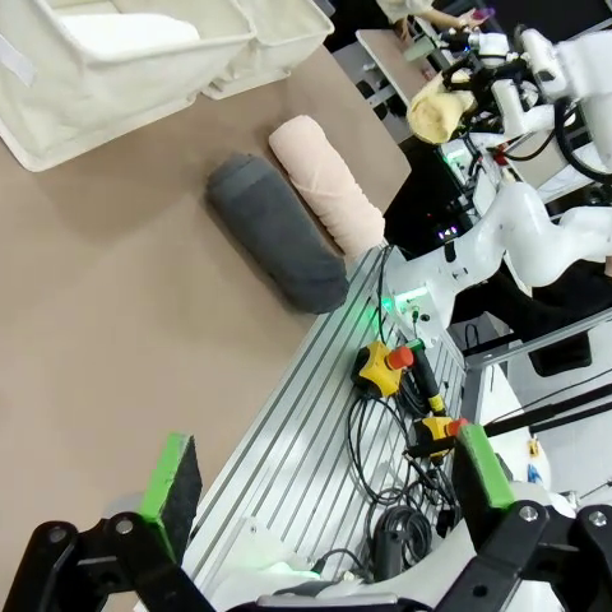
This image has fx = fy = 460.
Does the dark grey towel near (x=253, y=198) fit in 100mm of space side to side?
A) Yes
B) No
=> A) Yes
Work out how long the dark grey towel near (x=253, y=198) is.
A) 59mm
B) 32mm
C) 206mm
D) 110mm
=> C) 206mm
How far is the dark grey towel near (x=253, y=198) from where the picture was taken?
A) 317mm
B) 1081mm
C) 477mm
D) 718mm
=> C) 477mm
